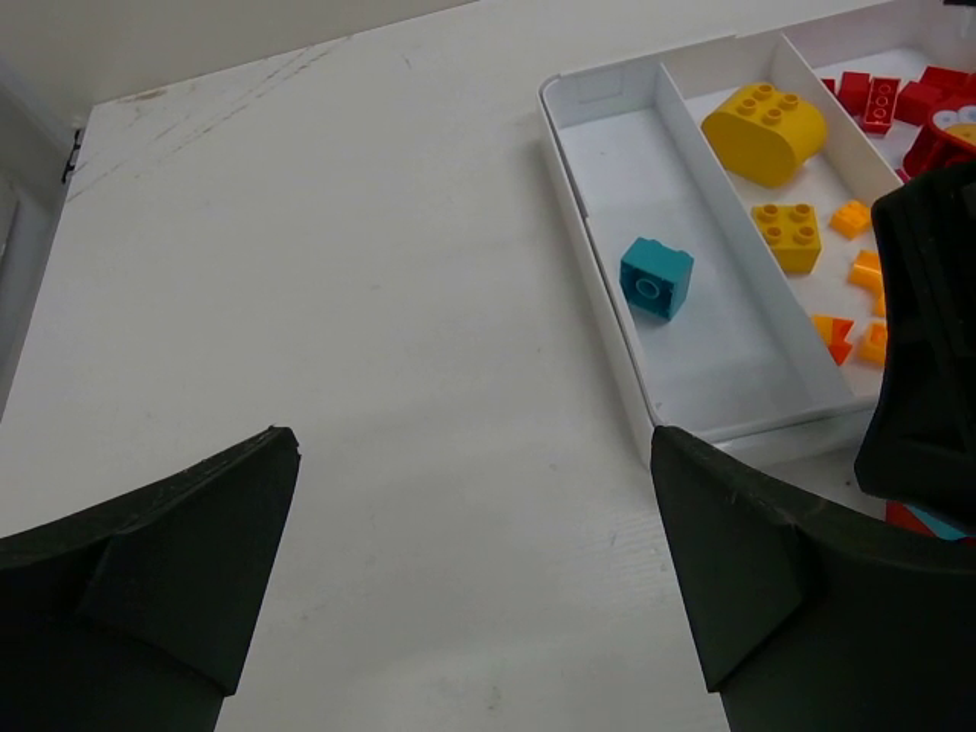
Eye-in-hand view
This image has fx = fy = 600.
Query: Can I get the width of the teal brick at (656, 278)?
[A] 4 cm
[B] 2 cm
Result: [A] 4 cm
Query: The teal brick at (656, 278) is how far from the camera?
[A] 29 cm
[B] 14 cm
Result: [A] 29 cm
